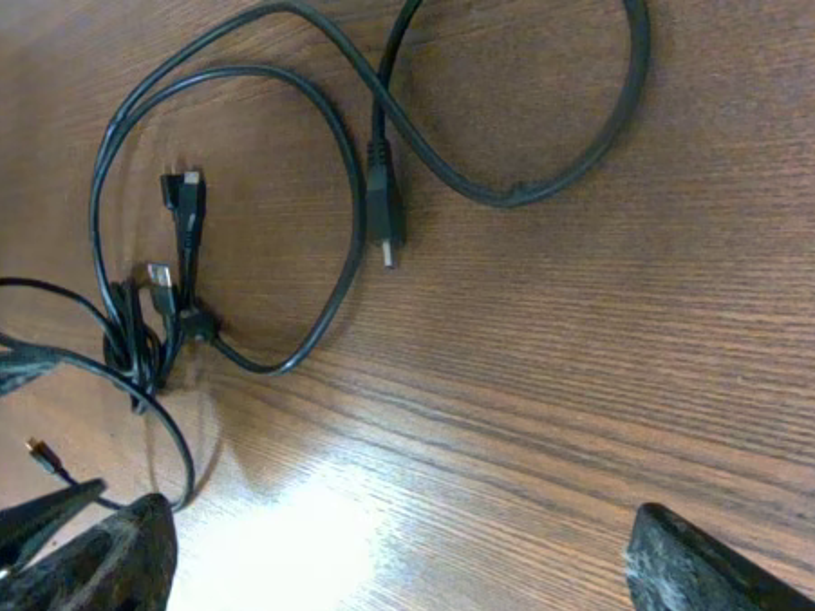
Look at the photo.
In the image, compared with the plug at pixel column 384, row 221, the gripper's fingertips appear lower.
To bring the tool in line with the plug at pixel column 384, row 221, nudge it left.
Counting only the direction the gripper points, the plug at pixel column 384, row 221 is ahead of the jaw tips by 16.4 cm.
